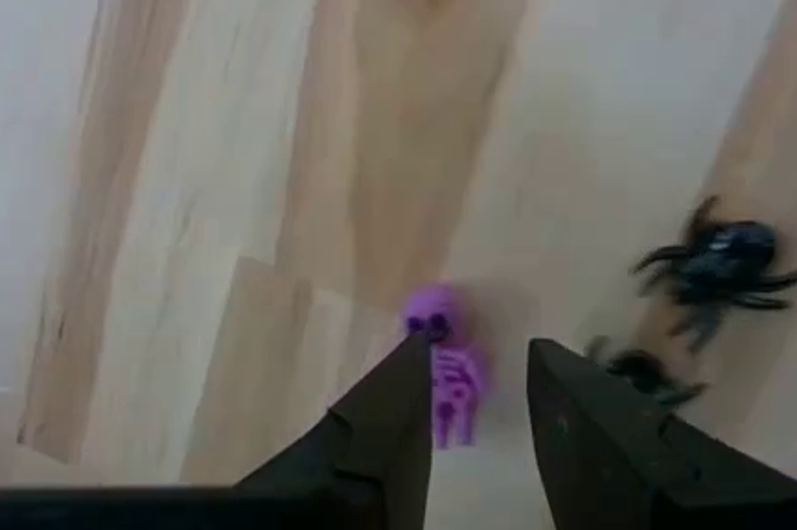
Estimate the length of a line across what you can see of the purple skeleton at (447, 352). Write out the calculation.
Real size ≈ 3.7 cm
Edges: (430, 285), (470, 442)
Size in the image = √((470 - 430)² + (442 - 285)²) = 162 px
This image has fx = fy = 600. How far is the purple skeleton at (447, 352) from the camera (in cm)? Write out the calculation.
Depth = focal length × real size / size in the image = 600 × 3.7 / 162 = 13.7 cm
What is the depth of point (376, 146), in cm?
12.5
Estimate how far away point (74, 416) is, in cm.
14.8
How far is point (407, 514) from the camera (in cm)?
7.3
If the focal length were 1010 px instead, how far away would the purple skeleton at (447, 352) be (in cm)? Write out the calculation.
Depth = focal length × real size / size in the image = 1010 × 3.7 / 162 = 23.1 cm
